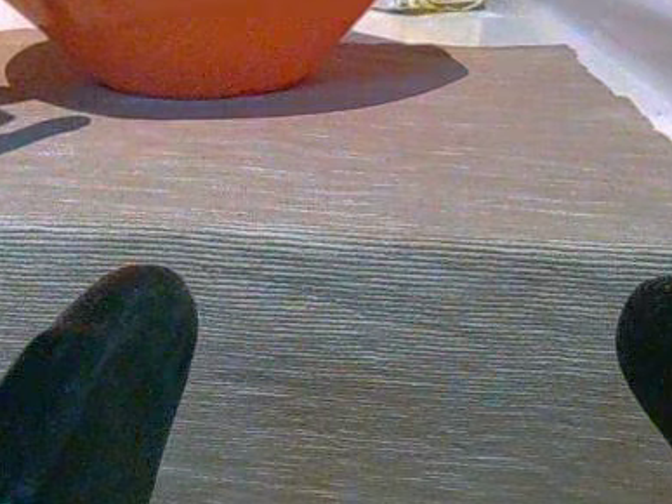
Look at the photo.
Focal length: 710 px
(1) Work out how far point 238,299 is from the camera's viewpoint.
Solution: In camera coordinates, point 238,299 has a depth of 16.5 cm.
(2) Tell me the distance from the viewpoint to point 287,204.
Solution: From where the picture was taken, point 287,204 is about 17.3 cm away.
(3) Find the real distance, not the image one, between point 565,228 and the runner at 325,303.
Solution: Straight-line distance, point 565,228 to the runner at 325,303: 5.8 cm.
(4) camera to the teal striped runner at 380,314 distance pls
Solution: I can't tell, because I don't see any teal striped runner.
